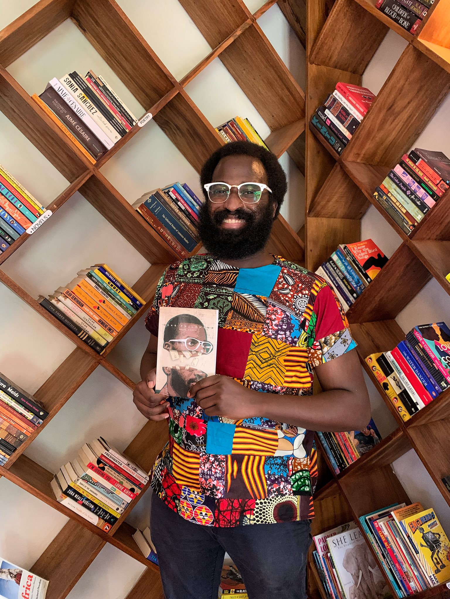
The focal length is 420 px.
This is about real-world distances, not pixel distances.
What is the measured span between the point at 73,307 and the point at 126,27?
1103mm

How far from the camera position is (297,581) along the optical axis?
1.16 m

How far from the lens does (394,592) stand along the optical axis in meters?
1.53

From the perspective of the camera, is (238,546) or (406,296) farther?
(406,296)

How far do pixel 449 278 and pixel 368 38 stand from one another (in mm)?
1270

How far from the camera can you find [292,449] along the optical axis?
3.88 ft

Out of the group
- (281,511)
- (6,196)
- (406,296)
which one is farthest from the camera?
(406,296)

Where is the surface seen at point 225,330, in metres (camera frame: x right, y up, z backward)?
(0.00, -0.09, -1.23)

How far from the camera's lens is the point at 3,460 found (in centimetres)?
152

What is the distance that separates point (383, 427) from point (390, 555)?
1.69 feet

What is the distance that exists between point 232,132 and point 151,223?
57cm

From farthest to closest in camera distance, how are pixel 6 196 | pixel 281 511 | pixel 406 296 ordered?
pixel 406 296 > pixel 6 196 > pixel 281 511

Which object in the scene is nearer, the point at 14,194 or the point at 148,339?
the point at 14,194

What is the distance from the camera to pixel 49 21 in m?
1.66

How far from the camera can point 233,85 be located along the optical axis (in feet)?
7.13

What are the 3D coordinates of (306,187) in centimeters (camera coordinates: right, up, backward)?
(38, 52, -197)

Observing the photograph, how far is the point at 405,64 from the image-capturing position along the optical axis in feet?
5.23

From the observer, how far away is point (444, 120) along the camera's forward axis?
1.71 meters

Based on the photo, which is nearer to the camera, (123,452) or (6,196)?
(6,196)

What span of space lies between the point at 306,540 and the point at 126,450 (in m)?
1.14

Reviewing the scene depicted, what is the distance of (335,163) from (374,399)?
1128 mm

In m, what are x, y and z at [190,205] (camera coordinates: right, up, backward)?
(-0.15, 0.42, -1.86)

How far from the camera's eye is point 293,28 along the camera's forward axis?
7.22ft
